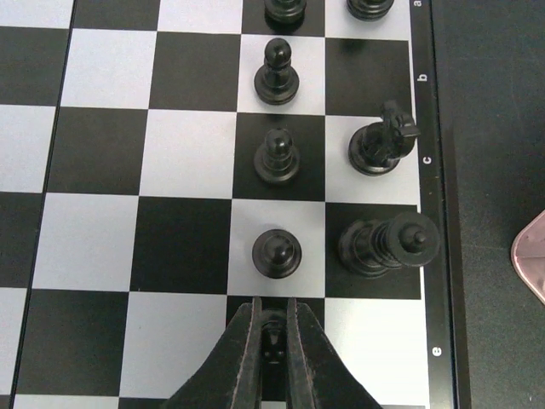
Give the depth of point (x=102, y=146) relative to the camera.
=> approx. 12 centimeters
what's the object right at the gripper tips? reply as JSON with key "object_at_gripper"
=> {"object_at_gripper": "black chess piece"}
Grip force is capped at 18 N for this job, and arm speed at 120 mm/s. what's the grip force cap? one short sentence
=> The grip force is capped at 18 N.
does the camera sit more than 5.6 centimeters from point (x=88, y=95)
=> yes
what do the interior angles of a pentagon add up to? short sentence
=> They add up to 540 degrees.
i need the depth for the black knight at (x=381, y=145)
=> approx. 10 centimeters
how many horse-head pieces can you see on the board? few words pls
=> Just one.
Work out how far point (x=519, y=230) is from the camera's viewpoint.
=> approx. 13 centimeters
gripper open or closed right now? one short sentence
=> The gripper is partly open.
